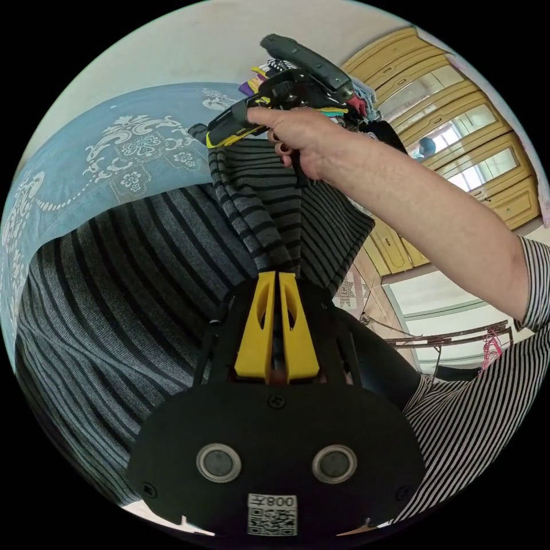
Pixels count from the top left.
How much farther from the viewer is the spot at (x=402, y=321) than the spot at (x=152, y=185)? Measure in m.
Answer:
~1.82 m
Need depth of the spot at (x=411, y=294) from the camera. Measure in m.
Answer:
~1.65 m
Which is closest to the camera between the spot at (x=402, y=271) and the spot at (x=159, y=183)?
Answer:
The spot at (x=159, y=183)
what is distance of the spot at (x=348, y=287) to the camera
Measure in m.
Answer:
~1.47 m
Please determine how far apart the spot at (x=348, y=287) and the spot at (x=401, y=258) are. Measure in m.
Answer:
~0.87 m
Looking at this photo, what's the depth of the spot at (x=401, y=258)? Measure in m.
Answer:
~1.58 m
